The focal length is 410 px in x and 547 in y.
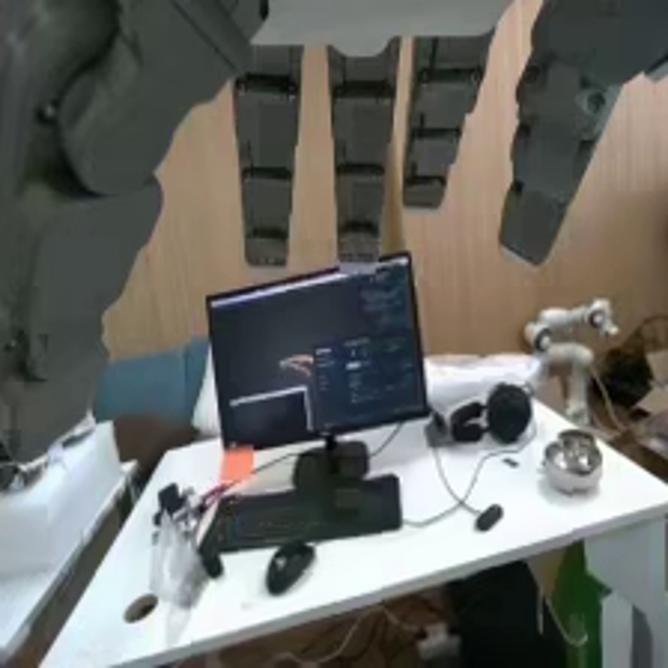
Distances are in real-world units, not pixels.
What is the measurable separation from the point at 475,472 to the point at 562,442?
0.192 meters

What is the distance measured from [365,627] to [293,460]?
2.551ft

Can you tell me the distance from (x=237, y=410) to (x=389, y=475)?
16.05 inches

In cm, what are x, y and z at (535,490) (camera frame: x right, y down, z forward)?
(41.8, 25.3, 86.1)

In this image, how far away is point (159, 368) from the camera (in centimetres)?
252.1

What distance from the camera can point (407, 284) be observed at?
3.433 feet

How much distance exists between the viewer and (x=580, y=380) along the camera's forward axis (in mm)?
2614

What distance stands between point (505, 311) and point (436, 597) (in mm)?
1560

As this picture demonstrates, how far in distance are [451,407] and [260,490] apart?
545 millimetres

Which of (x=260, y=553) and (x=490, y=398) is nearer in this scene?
(x=260, y=553)

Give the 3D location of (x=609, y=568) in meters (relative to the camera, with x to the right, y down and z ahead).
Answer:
(0.536, 0.351, 0.800)

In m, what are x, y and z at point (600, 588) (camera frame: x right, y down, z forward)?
(0.718, 0.528, 1.107)

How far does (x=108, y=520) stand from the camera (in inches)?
46.35

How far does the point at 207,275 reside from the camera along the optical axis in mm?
2675

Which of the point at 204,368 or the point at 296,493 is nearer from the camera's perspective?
the point at 296,493

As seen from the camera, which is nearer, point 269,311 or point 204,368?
point 269,311

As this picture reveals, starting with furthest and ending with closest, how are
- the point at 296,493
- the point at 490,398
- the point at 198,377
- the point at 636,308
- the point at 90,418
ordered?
the point at 636,308, the point at 198,377, the point at 90,418, the point at 490,398, the point at 296,493

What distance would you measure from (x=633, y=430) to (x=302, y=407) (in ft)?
5.763

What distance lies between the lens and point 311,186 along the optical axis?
2648 millimetres

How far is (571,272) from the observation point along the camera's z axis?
2.739 meters

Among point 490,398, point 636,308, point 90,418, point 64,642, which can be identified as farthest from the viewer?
point 636,308

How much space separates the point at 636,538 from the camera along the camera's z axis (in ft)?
2.530

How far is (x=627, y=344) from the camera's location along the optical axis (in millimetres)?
2865
